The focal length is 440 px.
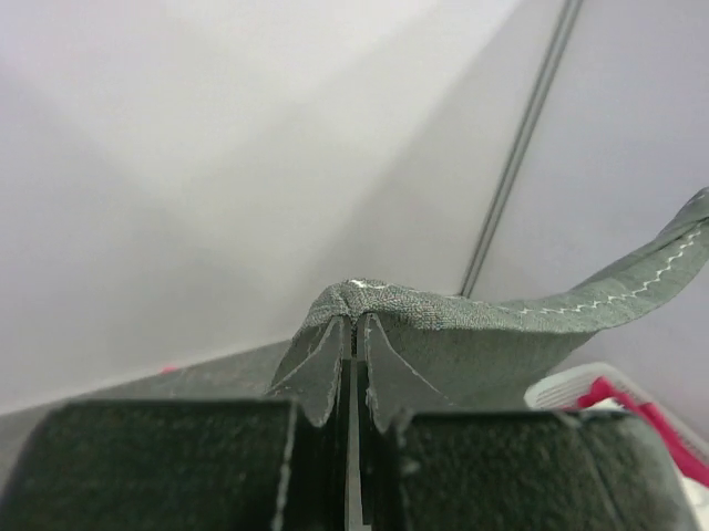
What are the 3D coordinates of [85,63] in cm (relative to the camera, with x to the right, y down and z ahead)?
(-33.5, -24.9, 52.3)

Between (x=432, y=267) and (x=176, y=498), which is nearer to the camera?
(x=176, y=498)

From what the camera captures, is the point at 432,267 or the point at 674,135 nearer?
the point at 674,135

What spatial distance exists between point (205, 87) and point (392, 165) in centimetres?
38.2

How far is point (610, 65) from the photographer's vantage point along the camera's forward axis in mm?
808

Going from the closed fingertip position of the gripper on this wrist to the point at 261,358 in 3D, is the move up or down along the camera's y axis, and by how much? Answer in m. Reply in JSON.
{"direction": "down", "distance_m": 0.172}

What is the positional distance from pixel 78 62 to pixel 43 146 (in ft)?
0.381

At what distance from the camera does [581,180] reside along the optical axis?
0.896m

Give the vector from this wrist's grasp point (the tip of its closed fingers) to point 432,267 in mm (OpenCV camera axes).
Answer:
(186, -18, 967)

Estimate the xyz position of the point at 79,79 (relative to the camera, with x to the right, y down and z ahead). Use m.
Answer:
(-0.346, -0.232, 0.528)

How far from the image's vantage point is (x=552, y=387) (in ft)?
2.746

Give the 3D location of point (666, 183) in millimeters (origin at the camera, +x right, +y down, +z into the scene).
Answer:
(543, -150, 763)

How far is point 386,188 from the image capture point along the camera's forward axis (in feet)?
2.904

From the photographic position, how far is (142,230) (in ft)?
2.207

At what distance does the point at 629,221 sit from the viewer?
82.8 cm

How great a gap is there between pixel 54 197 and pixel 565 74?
94.0 cm

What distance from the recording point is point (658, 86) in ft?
2.457

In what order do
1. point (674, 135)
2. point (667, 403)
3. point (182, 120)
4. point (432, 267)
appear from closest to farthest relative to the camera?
point (182, 120) < point (674, 135) < point (667, 403) < point (432, 267)

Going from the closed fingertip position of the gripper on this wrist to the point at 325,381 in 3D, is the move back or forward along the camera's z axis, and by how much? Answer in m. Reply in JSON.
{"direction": "back", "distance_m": 0.062}

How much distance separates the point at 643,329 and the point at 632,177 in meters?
0.295

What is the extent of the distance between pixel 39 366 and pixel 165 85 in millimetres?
504

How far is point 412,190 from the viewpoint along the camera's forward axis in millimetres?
927

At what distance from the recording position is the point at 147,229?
2.218ft

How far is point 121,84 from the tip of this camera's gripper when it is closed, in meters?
0.567

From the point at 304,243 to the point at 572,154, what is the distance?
1.928 feet

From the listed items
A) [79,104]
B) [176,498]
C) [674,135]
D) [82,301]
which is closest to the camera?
[176,498]
